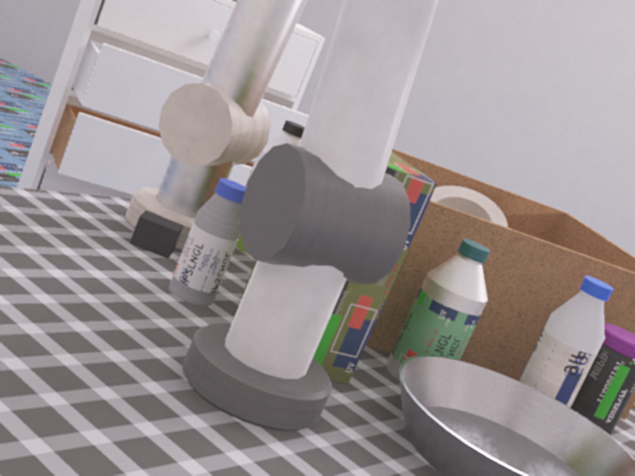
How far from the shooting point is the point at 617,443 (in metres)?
0.95

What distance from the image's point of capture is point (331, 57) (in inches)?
30.58

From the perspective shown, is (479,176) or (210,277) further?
(479,176)

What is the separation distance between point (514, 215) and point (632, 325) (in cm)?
29.5

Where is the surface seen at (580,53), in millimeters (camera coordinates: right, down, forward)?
(1087, -764, 4159)

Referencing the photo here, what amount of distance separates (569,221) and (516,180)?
293.6cm

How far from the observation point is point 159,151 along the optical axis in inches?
94.34

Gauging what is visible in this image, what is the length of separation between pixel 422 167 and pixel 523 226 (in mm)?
182

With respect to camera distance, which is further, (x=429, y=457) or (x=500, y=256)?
(x=500, y=256)

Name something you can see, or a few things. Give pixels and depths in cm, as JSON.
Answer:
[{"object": "bottle", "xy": [569, 343], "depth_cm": 100.7}]

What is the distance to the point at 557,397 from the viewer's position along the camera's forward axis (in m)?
1.02

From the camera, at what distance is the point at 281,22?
1093 mm

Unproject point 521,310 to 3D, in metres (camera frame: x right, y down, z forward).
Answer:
(0.225, 0.081, 1.113)

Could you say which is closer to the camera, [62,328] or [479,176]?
[62,328]

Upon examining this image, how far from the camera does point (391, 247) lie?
78.6cm

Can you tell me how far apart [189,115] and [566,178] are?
3.33 m

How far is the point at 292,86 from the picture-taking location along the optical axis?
2608mm

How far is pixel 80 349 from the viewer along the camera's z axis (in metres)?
0.79
